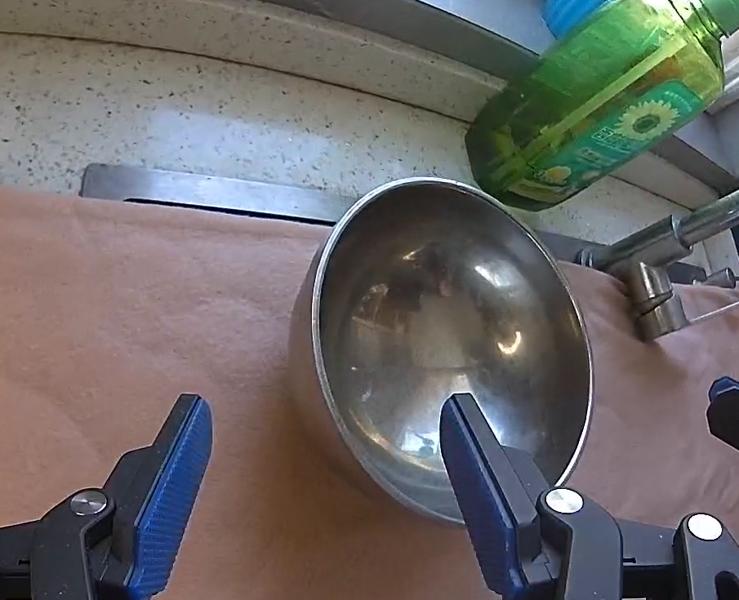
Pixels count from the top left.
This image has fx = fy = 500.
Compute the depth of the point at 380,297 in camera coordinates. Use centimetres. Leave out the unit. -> 20.9
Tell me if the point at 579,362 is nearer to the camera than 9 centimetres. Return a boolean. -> false
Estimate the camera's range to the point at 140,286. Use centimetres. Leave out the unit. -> 20.4
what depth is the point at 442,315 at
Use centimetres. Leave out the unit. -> 22.6
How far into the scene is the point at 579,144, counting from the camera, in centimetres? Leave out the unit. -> 30.8
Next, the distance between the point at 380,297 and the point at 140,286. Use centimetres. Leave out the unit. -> 10.5
